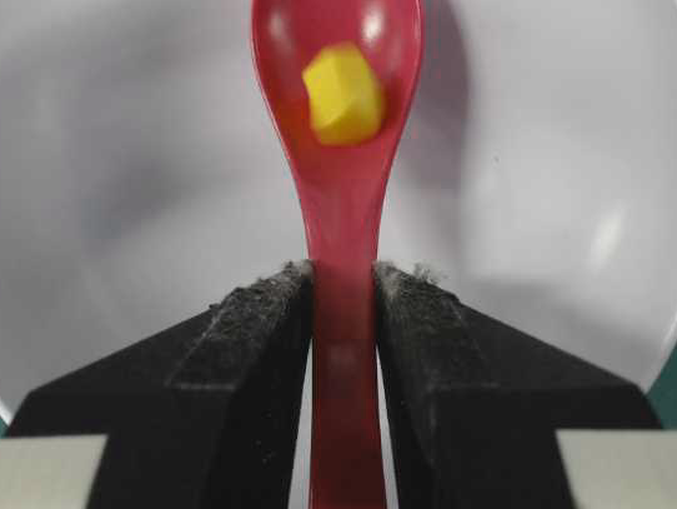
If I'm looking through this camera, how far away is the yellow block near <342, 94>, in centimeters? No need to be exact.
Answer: 17cm
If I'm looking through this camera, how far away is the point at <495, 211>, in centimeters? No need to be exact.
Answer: 20cm
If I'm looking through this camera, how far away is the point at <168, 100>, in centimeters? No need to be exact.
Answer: 20cm
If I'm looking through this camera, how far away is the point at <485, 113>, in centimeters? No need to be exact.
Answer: 19cm
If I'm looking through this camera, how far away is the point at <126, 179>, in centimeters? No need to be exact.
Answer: 20cm
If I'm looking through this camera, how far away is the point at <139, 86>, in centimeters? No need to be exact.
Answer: 20cm
